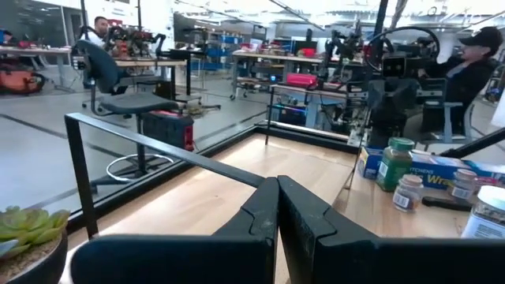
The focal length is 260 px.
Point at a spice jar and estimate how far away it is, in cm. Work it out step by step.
Location: (407, 196)
Edges: (402, 211), (414, 175)
Size in pixels = √((414 − 402)² + (211 − 175)²) = 38 px
True size ≈ 6.8 cm
Depth = focal length × true size ÷ size in pixels = 260 × 6.8 ÷ 38 = 46.5 cm
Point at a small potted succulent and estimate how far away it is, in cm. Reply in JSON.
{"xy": [32, 229], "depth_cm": 23.7}
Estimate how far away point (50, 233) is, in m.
0.239
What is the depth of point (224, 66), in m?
4.062
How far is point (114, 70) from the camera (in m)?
2.119
